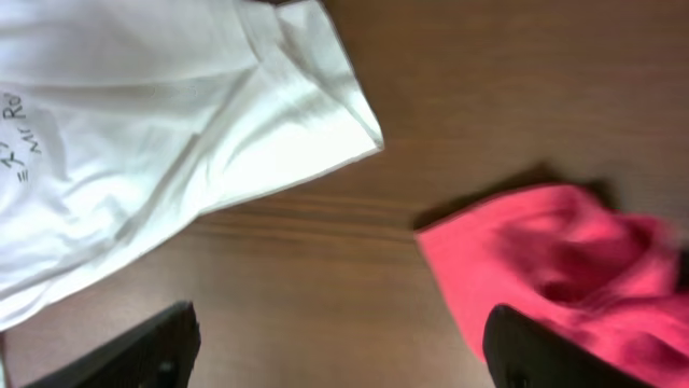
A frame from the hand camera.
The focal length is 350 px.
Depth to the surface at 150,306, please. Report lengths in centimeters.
~29.7 cm
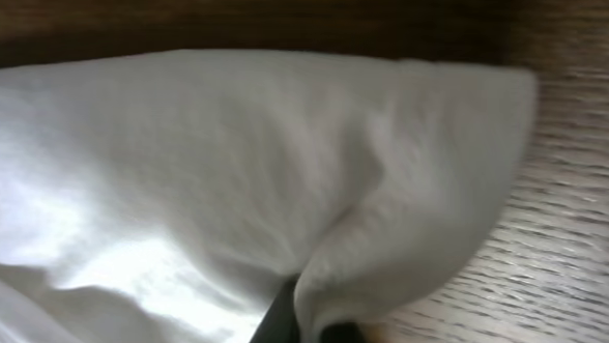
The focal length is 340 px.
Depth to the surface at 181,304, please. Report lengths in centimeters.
~11.5 cm
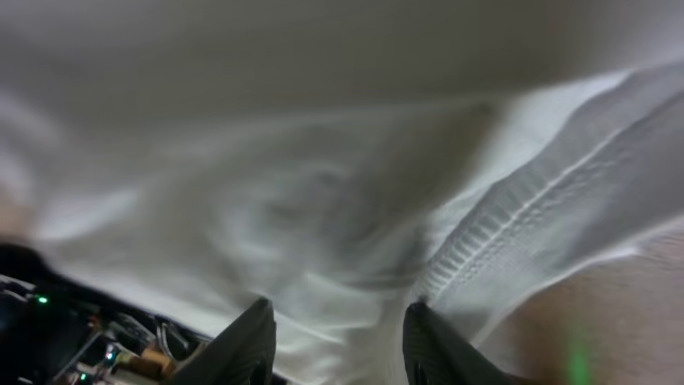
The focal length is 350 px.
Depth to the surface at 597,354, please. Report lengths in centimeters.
~18.8 cm
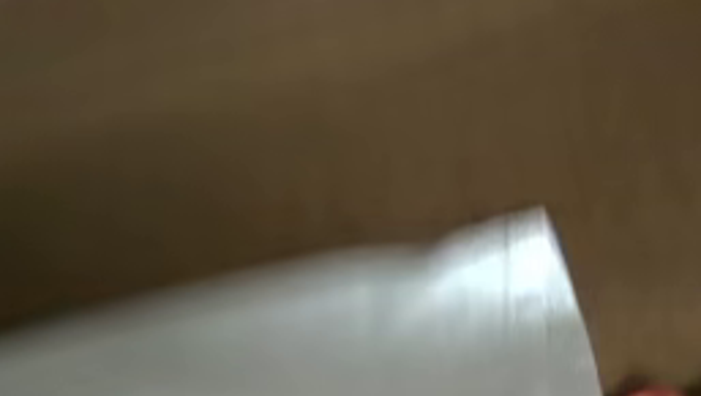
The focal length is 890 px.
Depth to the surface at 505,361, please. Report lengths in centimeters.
~45.3 cm
